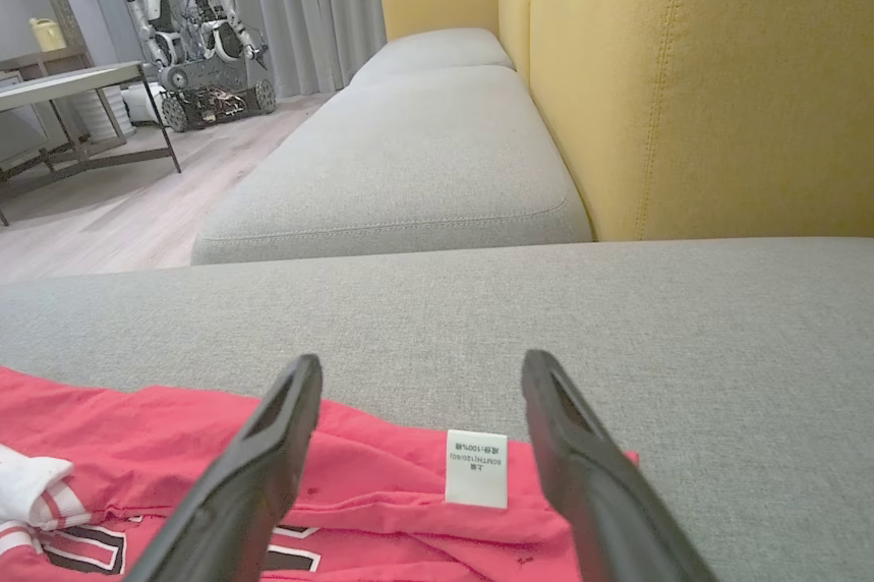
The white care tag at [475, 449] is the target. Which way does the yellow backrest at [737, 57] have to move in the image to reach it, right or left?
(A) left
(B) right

A

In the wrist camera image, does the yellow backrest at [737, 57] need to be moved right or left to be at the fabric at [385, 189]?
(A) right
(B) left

B

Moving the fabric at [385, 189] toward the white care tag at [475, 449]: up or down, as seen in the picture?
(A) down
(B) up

A

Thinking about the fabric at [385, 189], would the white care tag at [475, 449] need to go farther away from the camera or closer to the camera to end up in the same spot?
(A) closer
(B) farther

B

